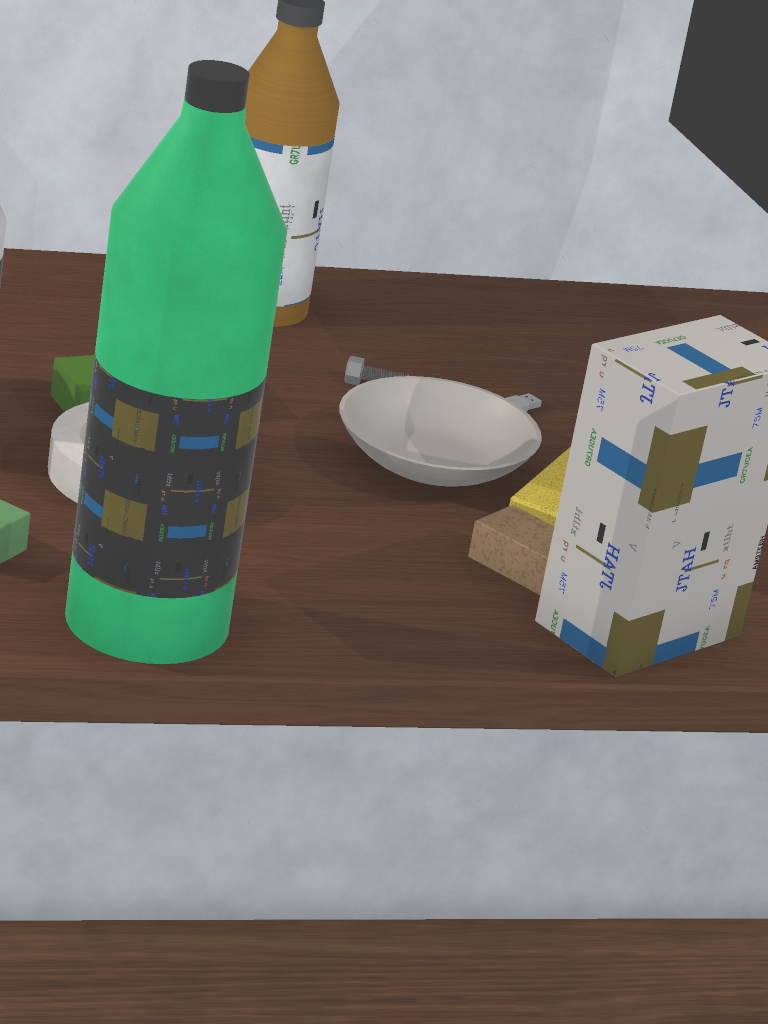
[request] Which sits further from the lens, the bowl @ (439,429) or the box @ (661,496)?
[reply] bowl
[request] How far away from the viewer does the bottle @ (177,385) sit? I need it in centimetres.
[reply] 138
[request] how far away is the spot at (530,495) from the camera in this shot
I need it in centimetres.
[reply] 163
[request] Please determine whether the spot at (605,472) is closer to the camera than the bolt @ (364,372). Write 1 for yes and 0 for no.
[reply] 1
